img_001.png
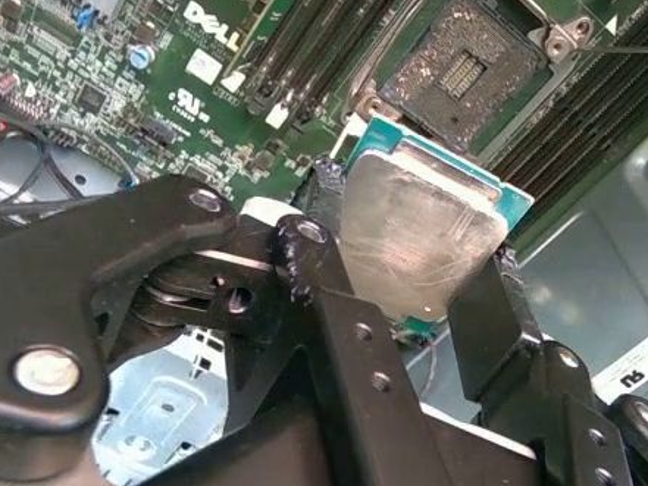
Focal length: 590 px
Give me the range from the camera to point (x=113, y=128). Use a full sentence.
The distance from the camera to point (x=113, y=128) is 29.3 centimeters.
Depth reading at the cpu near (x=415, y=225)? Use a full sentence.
The range from the camera to the cpu near (x=415, y=225) is 14.3 centimeters.
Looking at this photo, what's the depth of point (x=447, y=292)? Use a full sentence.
In camera coordinates, point (x=447, y=292) has a depth of 15.3 centimeters.
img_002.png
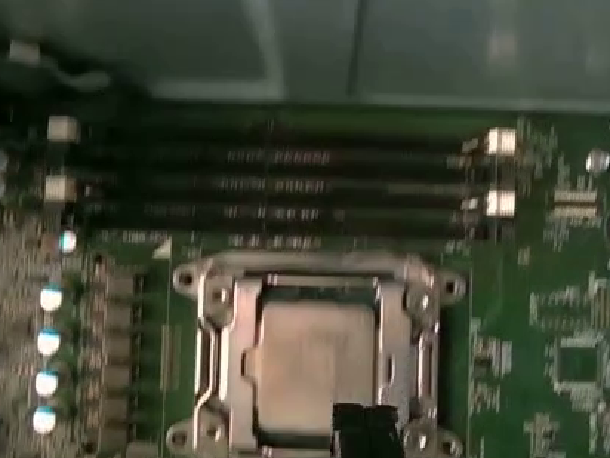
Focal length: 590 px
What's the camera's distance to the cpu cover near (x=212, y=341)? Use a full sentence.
Looking through the camera, the cpu cover near (x=212, y=341) is about 20.5 centimeters away.
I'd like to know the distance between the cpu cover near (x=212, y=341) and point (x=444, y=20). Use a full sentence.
The segment joining the cpu cover near (x=212, y=341) and point (x=444, y=20) has a length of 13.0 centimeters.
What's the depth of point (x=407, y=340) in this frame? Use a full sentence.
Point (x=407, y=340) is at a depth of 20.0 centimeters.
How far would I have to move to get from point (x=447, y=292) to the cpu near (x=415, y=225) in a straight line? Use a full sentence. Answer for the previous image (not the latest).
From point (x=447, y=292) to the cpu near (x=415, y=225) it is 2.3 centimeters.
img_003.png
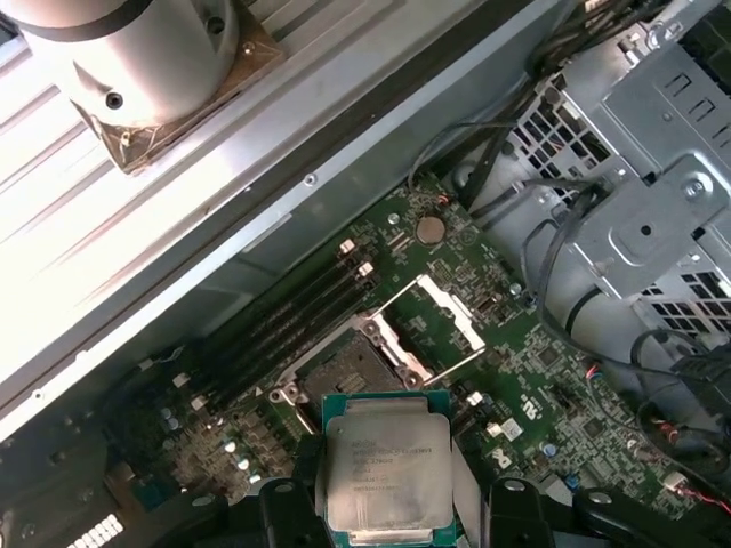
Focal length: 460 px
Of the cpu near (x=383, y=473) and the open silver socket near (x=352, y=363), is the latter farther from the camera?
yes
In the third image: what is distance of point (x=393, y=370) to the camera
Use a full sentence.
The distance from the camera to point (x=393, y=370) is 31.9 centimeters.
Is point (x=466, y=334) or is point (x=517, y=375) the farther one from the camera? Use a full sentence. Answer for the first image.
Measured from the camera, the farther of point (x=466, y=334) and point (x=517, y=375) is point (x=466, y=334).
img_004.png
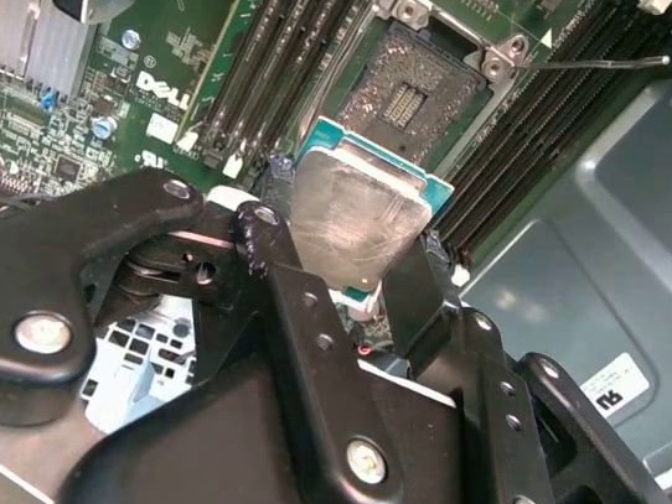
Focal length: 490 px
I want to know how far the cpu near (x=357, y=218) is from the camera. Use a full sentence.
Seen from the camera, the cpu near (x=357, y=218) lies at a depth of 14.6 centimeters.
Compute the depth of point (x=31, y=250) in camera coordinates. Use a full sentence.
The camera sees point (x=31, y=250) at a depth of 6.8 centimeters.
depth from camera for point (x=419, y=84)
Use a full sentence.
The distance from the camera to point (x=419, y=84) is 22.2 centimeters.
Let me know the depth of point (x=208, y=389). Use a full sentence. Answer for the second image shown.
Relative to the camera, point (x=208, y=389) sits at a depth of 20.7 centimeters.
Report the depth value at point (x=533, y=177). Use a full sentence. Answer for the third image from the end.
Point (x=533, y=177) has a depth from the camera of 20.8 centimeters.
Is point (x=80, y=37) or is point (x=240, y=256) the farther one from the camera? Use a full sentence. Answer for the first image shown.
Comparing how far point (x=80, y=37) and point (x=240, y=256) are from the camera, the farther is point (x=80, y=37).
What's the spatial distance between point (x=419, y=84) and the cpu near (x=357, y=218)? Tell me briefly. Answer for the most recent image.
Straight-line distance, point (x=419, y=84) to the cpu near (x=357, y=218): 10.5 centimeters.
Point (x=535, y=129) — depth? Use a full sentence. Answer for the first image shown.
The photo places point (x=535, y=129) at a depth of 27.2 centimeters.
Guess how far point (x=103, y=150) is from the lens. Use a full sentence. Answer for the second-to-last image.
The distance from the camera to point (x=103, y=150) is 36.5 centimeters.
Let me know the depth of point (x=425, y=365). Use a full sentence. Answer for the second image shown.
Seen from the camera, point (x=425, y=365) lies at a depth of 20.0 centimeters.
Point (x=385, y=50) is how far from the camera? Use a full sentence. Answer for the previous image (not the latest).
From where the picture was taken, point (x=385, y=50) is about 36.2 centimeters away.
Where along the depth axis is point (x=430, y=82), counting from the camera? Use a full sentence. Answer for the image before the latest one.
The estimated depth of point (x=430, y=82) from the camera is 18.4 centimeters.
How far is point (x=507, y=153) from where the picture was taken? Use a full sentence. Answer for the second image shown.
Along the camera's viewing axis, point (x=507, y=153) is 19.3 centimeters out.
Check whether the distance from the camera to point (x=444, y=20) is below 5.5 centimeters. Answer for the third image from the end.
no
